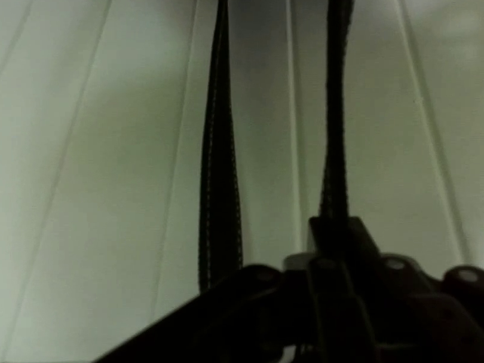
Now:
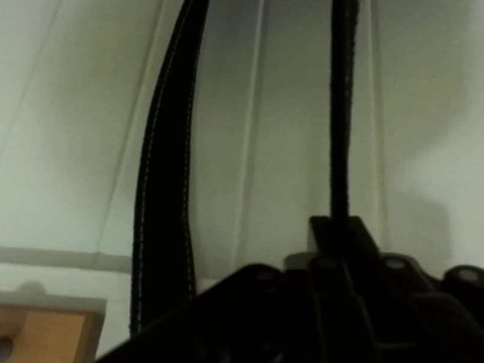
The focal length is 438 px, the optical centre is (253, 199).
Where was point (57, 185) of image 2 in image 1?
[96, 284]
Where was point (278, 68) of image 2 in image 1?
[323, 124]
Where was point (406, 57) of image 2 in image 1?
[465, 94]
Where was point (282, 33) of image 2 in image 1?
[321, 86]
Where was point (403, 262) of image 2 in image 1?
on the gripper
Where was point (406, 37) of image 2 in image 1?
[460, 72]
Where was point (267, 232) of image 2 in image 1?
hidden
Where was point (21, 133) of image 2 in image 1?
[55, 229]
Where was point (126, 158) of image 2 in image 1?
[169, 244]
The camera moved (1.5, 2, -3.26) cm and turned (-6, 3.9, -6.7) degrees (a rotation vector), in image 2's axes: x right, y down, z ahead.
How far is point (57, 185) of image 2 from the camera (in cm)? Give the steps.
Same point in image 1: (96, 284)
Lens distortion: small
Corrected for the turn = (96, 284) rotated by (6, -3.9, 6.7) degrees = (57, 218)
Disparity in y = 218 - 185 = 33 px
Pixels from centre = 218 - 199 = 19 px
Depth = (focal length · move down - pixels from centre · move ahead) / disparity = (438 · 2 - 19 · (-3.26)) / 33 = (876 - (-61.94)) / 33 = 937.94 / 33 = 28.4 cm
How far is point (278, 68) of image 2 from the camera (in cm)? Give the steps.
Same point in image 1: (323, 124)
Lens distortion: small
Corrected for the turn = (323, 124) rotated by (6, -3.9, 6.7) degrees = (305, 84)
Disparity in x = 305 - 278 = 27 px
Pixels from centre = 305 - 253 = 52 px
Depth = (focal length · move right - pixels from centre · move ahead) / disparity = (438 · 1.5 - 52 · (-3.26)) / 27 = (657 - (-169.52)) / 27 = 826.52 / 27 = 30.6 cm
